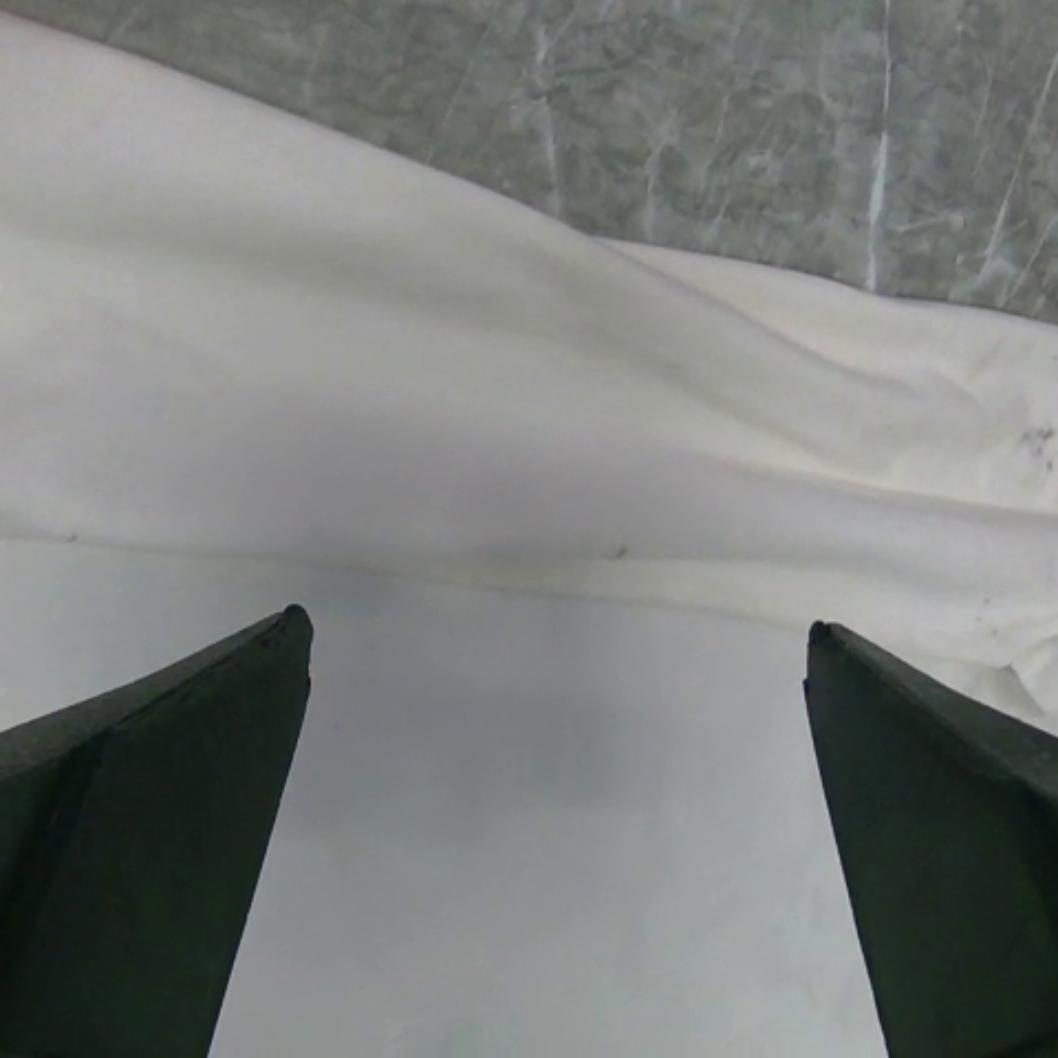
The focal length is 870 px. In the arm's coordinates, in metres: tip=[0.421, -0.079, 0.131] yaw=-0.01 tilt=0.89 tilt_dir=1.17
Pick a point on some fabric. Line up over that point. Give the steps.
Fabric: at (228, 364)
Spot straight below the gripper: (405, 565)
Error right in the image ~ -0.047 m
Error up in the image ~ 0.056 m
Image right, in the arm's axes = (cos(yaw), sin(yaw)) = (cos(-0.01), sin(-0.01)) = (1.000, -0.010)
Image up, in the arm's axes = (-sin(yaw), cos(yaw)) = (0.010, 1.000)
Move = error right * image right + error up * image up = -0.047 * (1.000, -0.010) + 0.056 * (0.010, 1.000) = (-0.046, 0.056) m
Goal = tip + move = (0.421, -0.079) + (-0.046, 0.056) = (0.375, -0.023) m
Length of the move = sqrt((-0.046)**2 + 0.056**2) = 0.072 m
Lined up before the move (within 0.02 m)? 0.072 >= 0.02, so no
